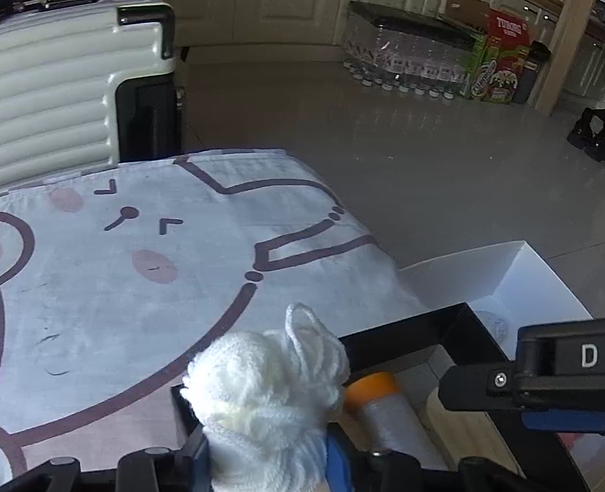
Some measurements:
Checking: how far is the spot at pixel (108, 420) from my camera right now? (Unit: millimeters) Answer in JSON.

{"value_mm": 235}

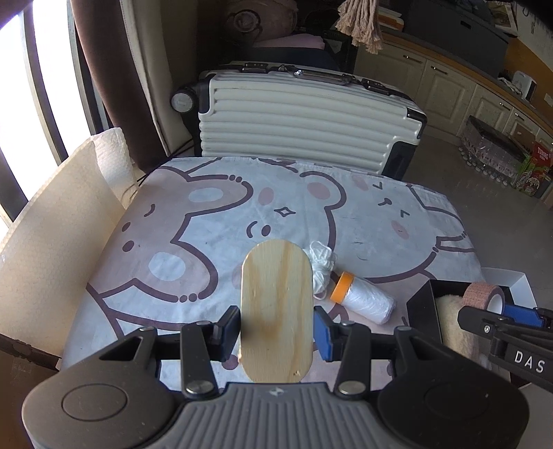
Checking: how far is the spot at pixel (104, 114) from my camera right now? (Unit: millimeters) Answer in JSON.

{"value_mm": 409}

